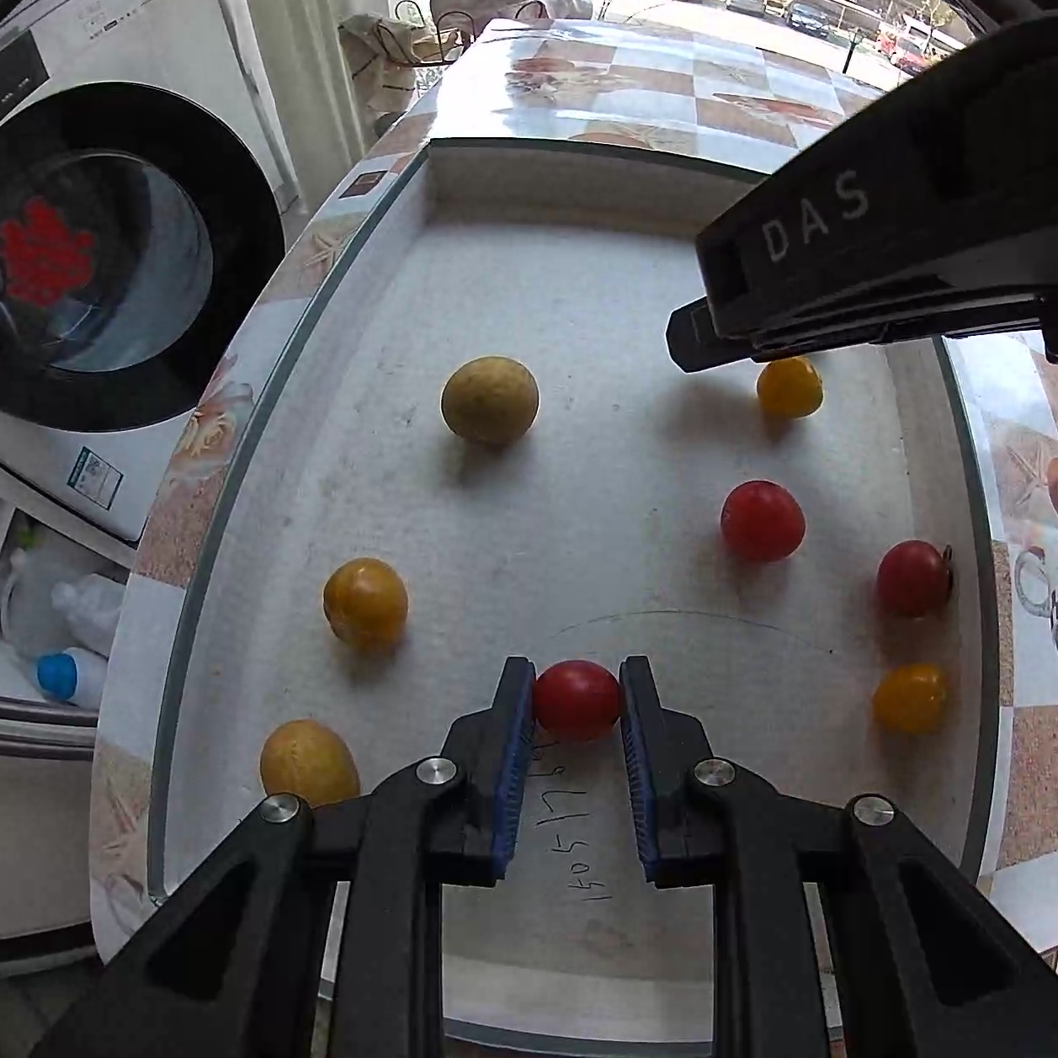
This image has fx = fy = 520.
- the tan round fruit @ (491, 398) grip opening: 26 mm
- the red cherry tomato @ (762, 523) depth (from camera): 127 mm
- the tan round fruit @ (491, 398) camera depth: 134 mm
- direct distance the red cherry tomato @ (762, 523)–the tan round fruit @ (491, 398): 78 mm
